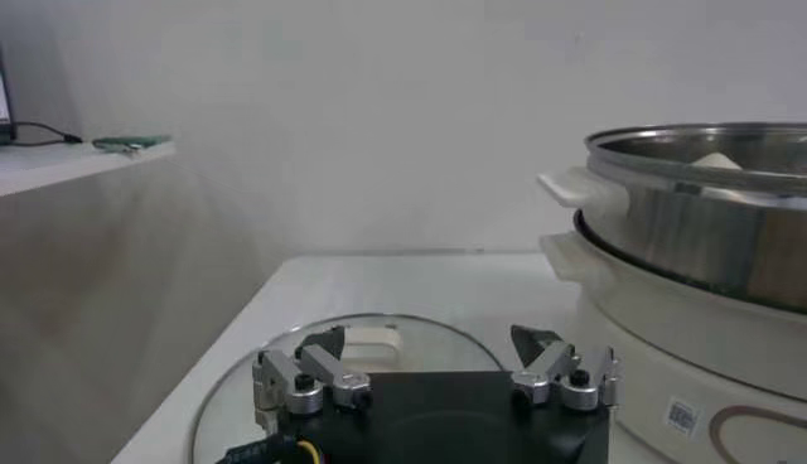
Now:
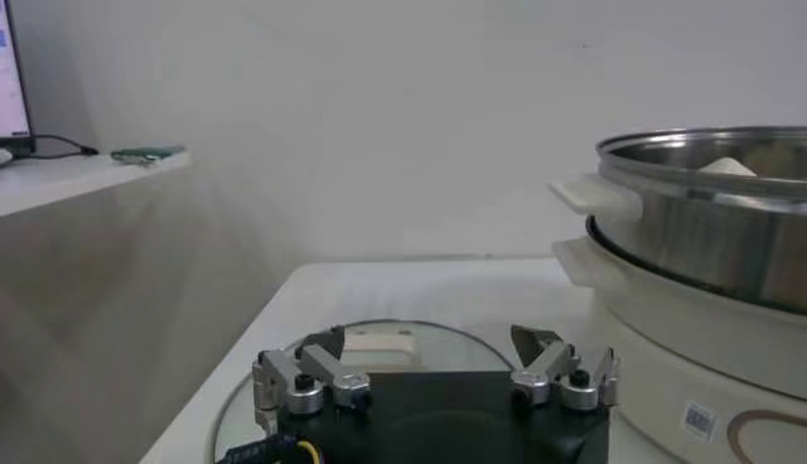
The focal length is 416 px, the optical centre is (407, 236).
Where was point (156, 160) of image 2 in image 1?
[140, 149]
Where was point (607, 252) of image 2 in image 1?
[594, 247]
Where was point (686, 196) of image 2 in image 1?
[674, 189]
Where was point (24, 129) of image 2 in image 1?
[4, 116]
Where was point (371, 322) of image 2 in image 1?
[356, 315]
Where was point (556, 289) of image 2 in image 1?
[545, 284]
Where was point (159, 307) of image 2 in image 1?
[145, 299]
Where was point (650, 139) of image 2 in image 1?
[640, 134]
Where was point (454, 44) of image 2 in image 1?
[446, 36]
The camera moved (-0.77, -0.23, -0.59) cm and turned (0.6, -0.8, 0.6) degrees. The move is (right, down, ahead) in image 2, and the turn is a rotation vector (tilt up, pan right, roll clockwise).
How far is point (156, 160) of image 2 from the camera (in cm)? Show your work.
In image 1: (140, 149)
Lens distortion: small
Without the rotation = (140, 149) rotated by (-0.6, 0.8, -0.6) degrees = (148, 157)
Disparity in x = 148 − 156 = -8 px, too small to triangulate
Depth ≈ 50.1 cm
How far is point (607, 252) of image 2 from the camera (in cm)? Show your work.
In image 1: (594, 247)
Lens distortion: small
Without the rotation = (594, 247) rotated by (-0.6, 0.8, -0.6) degrees = (601, 249)
Disparity in x = 601 − 607 = -6 px, too small to triangulate
Depth ≈ 31.9 cm
